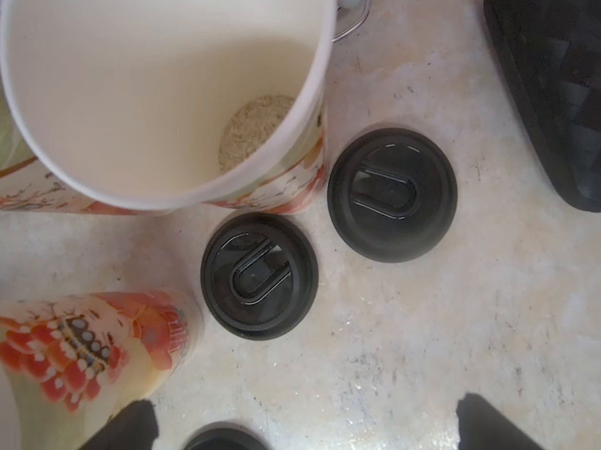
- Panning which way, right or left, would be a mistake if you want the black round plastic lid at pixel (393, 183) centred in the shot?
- left
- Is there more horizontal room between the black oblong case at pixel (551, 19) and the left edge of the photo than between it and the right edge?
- yes
